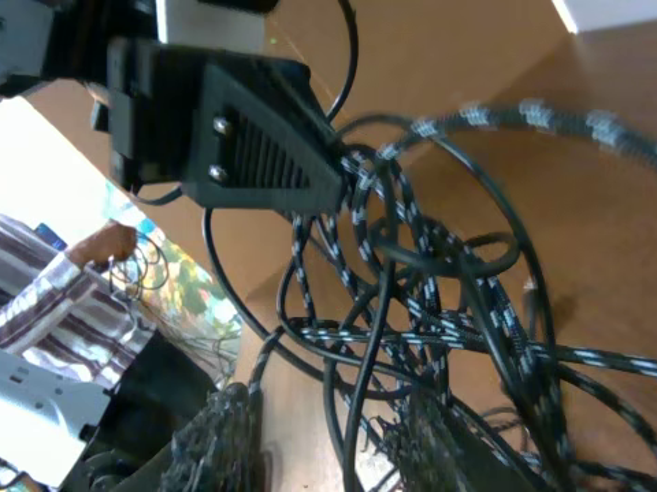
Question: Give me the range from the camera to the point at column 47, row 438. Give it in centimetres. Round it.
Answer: Somewhere near 32 cm.

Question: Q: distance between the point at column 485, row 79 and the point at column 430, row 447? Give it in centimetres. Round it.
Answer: roughly 86 cm

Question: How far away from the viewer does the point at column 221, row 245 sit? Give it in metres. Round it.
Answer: It's 0.87 m away.

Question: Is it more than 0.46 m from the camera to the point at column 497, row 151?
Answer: Yes.

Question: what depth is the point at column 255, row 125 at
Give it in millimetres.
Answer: 180 mm.

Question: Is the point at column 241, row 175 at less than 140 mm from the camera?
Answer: No.

